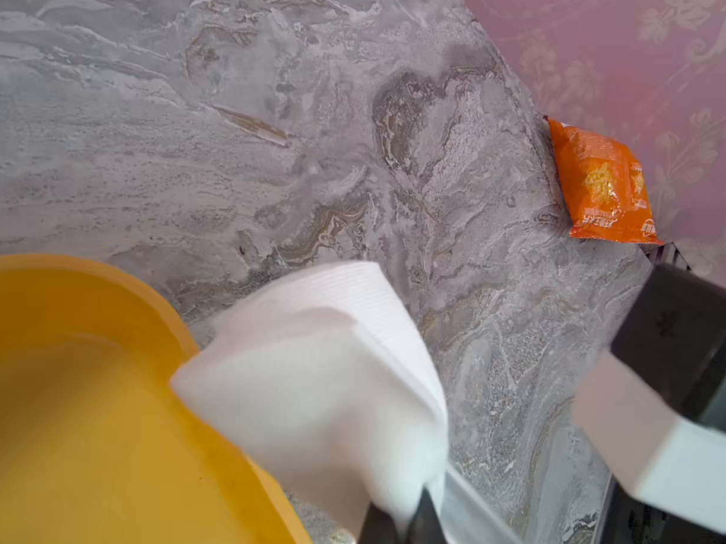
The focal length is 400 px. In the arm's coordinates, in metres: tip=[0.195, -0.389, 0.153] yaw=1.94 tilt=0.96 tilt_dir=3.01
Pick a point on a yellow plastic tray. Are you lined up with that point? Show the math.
Yellow plastic tray: pixel (9, 359)
Going straight down, the gripper lands at: (247, 465)
Offset right in the image ≈ -0.100 m
Offset up in the image ≈ 0.042 m
Image right, in the arm's axes = (cos(yaw), sin(yaw)) = (cos(1.94), sin(1.94)) = (-0.361, 0.933)
Image up, in the arm's axes = (-sin(yaw), cos(yaw)) = (-0.933, -0.361)
Move = offset right * image right + offset up * image up = -0.100 * (-0.361, 0.933) + 0.042 * (-0.933, -0.361) = (-0.003, -0.108) m
Goal = tip + move = (0.195, -0.389) + (-0.003, -0.108) = (0.192, -0.497) m
Length of the move = sqrt((-0.003)^2 + (-0.108)^2) = 0.108 m
Lined up (within 0.02 m)? 0.108 >= 0.02, so no
